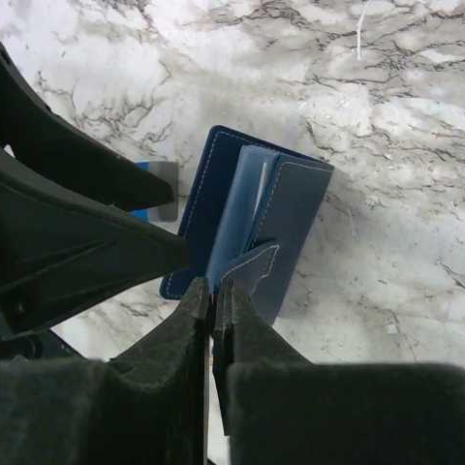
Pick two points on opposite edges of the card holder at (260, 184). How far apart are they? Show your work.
True size ≈ 7.0 cm
Edge pixels: (185, 209), (300, 249)
Size in the image = √((300 − 185)² + (249 − 209)²) = 122 px
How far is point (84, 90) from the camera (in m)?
0.357
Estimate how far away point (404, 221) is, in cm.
23.2
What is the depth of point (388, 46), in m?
0.233
